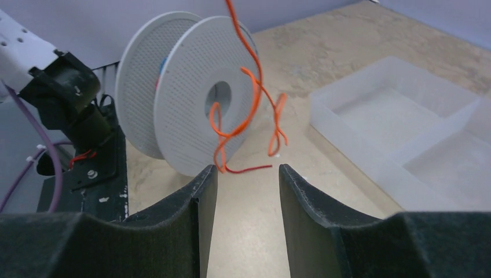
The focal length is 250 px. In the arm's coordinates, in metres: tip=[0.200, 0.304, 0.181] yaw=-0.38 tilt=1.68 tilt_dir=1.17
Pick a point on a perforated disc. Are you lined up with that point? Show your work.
Perforated disc: at (208, 56)
Where the gripper would land, going straight down: (273, 269)
Offset right in the picture ≈ -0.044 m
Offset up in the picture ≈ 0.163 m
Picture right, in the arm's axes = (cos(yaw), sin(yaw)) = (cos(-0.38), sin(-0.38)) = (0.929, -0.371)
Picture up, in the arm's axes = (-sin(yaw), cos(yaw)) = (0.371, 0.929)
Move = offset right × picture right + offset up × picture up = -0.044 × (0.929, -0.371) + 0.163 × (0.371, 0.929) = (0.020, 0.168) m
Target = tip + move = (0.200, 0.304) + (0.020, 0.168) = (0.220, 0.472) m
Length of the move = √(0.020² + 0.168²) = 0.169 m
Lined up (within 0.02 m)? 0.169 ≥ 0.02, so no
